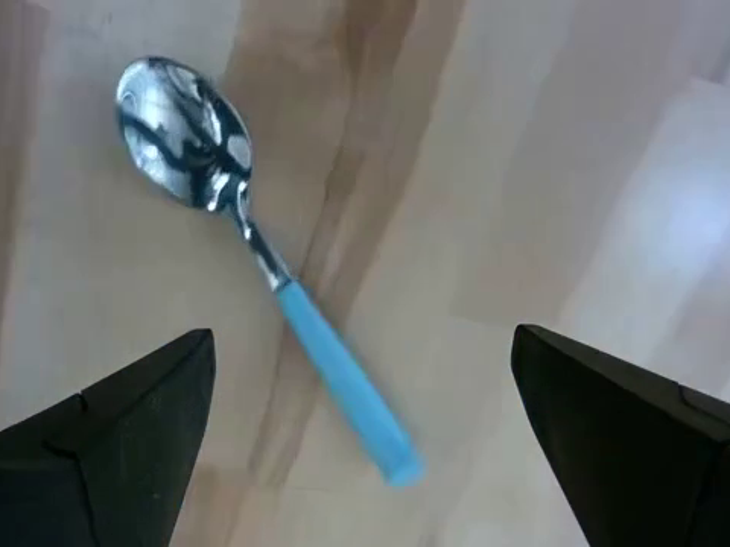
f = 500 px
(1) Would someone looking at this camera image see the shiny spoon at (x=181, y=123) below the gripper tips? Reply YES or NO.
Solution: NO
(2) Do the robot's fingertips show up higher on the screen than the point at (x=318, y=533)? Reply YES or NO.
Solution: YES
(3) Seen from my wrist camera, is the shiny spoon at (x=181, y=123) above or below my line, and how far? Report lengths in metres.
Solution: 0.046 up
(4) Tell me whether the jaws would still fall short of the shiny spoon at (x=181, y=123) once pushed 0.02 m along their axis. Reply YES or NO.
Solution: YES
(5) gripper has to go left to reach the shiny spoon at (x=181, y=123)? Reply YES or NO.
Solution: YES
